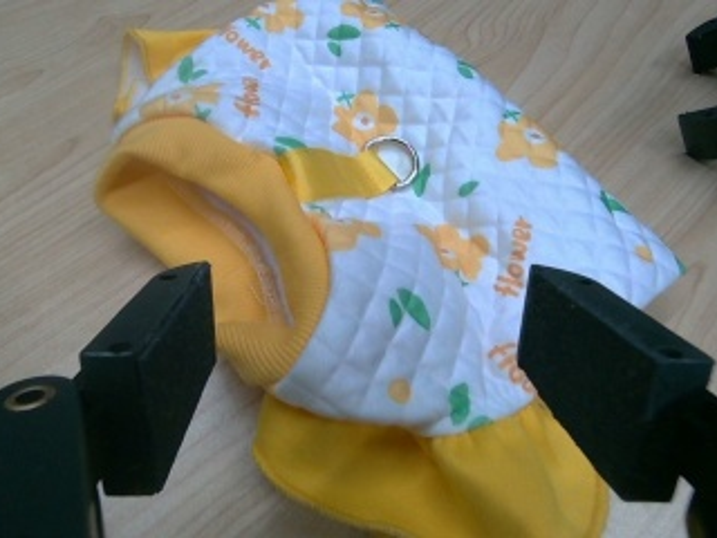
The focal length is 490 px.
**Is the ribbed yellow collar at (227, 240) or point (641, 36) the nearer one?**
The ribbed yellow collar at (227, 240).

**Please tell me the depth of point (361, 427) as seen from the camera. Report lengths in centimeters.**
~14.0 cm.

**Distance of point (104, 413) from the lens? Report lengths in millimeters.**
~64 mm.

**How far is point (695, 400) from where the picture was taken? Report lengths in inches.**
~2.7 in.

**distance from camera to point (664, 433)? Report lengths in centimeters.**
~6.9 cm.

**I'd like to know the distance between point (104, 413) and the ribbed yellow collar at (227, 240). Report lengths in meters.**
~0.116 m.

